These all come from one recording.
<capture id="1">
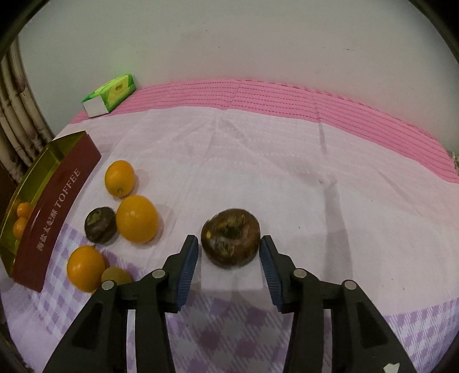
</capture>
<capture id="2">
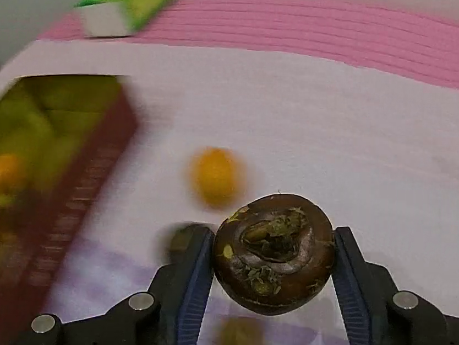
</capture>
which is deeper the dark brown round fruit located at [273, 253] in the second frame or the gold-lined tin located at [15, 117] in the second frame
The gold-lined tin

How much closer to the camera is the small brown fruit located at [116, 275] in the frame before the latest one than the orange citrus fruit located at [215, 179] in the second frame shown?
104 mm

